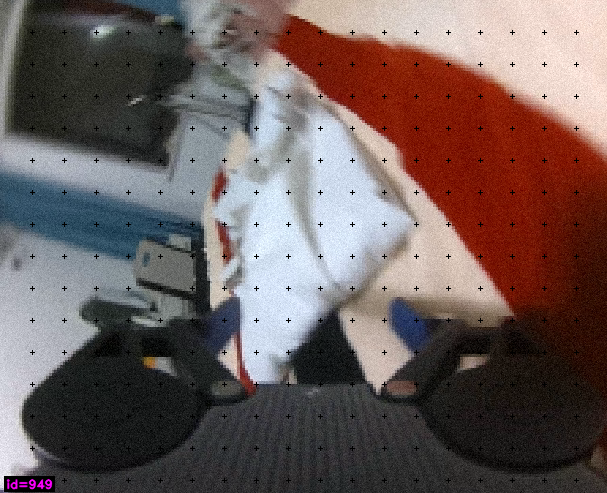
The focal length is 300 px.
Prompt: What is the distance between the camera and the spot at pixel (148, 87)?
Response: About 1.50 meters from the camera.

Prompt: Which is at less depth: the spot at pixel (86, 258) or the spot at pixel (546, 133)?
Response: The spot at pixel (546, 133) is in front.

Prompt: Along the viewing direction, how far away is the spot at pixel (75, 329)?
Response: It's about 1.39 meters away.

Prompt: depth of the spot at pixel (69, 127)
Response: Maybe 1.45 meters.

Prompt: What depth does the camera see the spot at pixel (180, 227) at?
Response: 1.99 meters.

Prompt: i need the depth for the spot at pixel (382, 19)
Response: 0.26 meters.

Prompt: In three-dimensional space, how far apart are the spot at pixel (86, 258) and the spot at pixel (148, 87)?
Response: 1.31 meters or so.

